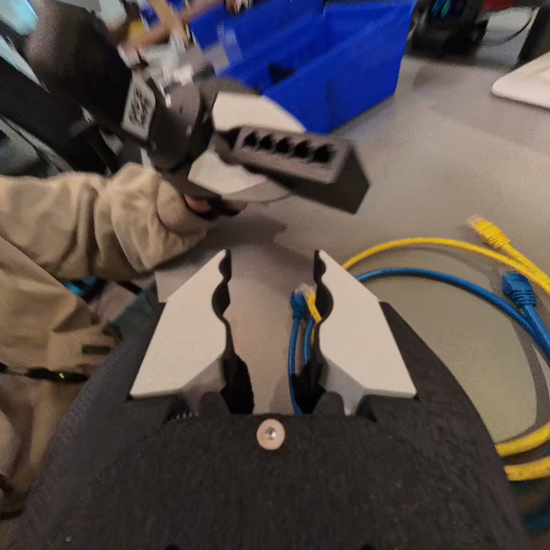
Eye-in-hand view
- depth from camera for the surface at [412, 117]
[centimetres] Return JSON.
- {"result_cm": 34.4}
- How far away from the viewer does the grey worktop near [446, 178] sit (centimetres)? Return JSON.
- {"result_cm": 26.6}
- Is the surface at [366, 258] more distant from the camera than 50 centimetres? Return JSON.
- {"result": false}
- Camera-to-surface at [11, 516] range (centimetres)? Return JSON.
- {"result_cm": 21.8}
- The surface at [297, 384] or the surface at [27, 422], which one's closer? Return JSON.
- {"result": "surface at [297, 384]"}
